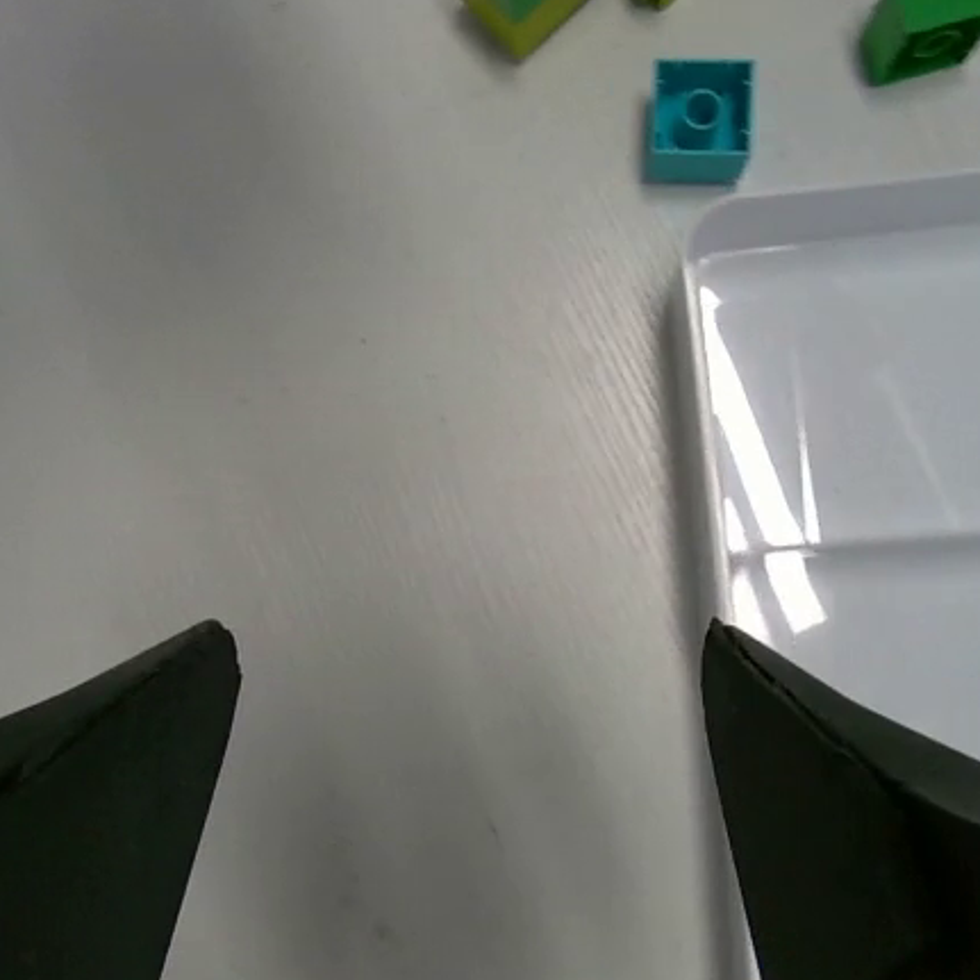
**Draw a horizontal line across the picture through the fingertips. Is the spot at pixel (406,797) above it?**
no

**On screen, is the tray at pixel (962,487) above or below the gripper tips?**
above

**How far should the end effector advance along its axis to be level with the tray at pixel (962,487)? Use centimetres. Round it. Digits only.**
12

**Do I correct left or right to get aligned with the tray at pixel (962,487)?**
right

